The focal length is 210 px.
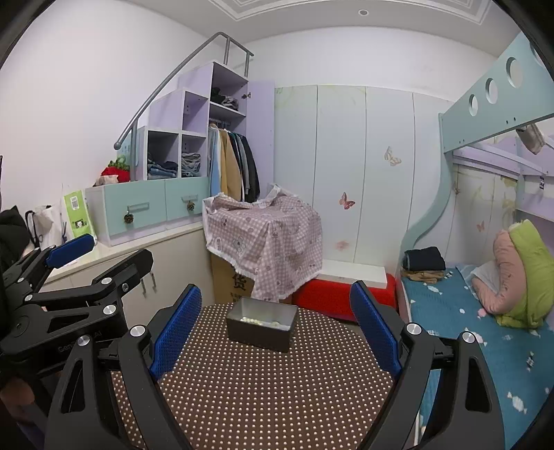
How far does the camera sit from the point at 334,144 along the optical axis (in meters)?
1.551

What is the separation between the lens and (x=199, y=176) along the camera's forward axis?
4.556ft

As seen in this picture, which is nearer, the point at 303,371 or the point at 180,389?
the point at 180,389

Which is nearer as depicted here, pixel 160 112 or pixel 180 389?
pixel 180 389

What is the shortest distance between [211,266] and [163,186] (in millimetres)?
605

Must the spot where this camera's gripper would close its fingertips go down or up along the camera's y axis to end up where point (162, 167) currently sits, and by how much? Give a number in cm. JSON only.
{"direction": "up", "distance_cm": 39.2}

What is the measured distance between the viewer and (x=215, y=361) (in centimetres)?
37.4

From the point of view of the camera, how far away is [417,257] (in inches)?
49.27

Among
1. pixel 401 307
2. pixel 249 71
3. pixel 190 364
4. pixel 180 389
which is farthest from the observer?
pixel 249 71

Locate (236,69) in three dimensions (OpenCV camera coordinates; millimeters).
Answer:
(-370, -1632, 1688)

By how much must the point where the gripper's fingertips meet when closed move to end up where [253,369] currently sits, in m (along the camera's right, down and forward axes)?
(-0.040, 0.239, 0.232)

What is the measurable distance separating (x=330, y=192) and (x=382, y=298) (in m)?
0.903

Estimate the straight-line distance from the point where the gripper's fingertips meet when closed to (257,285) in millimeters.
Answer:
960

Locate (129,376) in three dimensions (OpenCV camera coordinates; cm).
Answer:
(-5.0, 5.0, 4.8)

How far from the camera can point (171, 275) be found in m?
1.063

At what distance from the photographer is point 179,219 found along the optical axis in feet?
3.976

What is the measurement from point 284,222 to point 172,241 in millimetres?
633

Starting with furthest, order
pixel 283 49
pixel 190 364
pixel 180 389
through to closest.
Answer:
1. pixel 283 49
2. pixel 190 364
3. pixel 180 389

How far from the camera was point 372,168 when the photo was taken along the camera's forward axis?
147.4cm

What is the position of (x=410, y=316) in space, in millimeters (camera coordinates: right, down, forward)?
(731, 457, 900)

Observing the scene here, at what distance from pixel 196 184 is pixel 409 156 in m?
1.552

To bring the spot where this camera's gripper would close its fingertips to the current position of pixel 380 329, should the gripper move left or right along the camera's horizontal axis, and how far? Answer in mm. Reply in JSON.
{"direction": "right", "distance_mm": 47}

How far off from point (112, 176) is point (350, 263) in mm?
1761

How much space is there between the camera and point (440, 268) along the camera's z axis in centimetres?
113.0

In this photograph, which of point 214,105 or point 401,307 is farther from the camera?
point 214,105

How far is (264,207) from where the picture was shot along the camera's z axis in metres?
1.637

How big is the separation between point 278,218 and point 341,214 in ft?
2.365
